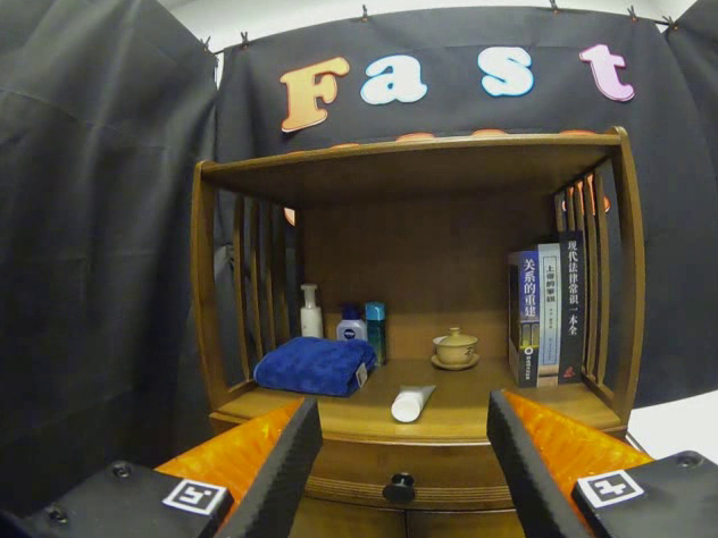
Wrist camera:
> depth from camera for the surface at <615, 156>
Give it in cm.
41.8 cm
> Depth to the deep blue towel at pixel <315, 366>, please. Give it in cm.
63.8 cm
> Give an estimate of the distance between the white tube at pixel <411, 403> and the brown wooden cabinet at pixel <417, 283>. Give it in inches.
14.6 in
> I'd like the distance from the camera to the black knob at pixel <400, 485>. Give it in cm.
41.8 cm
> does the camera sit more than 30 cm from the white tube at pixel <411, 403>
yes
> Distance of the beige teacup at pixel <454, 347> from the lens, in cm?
70.5 cm
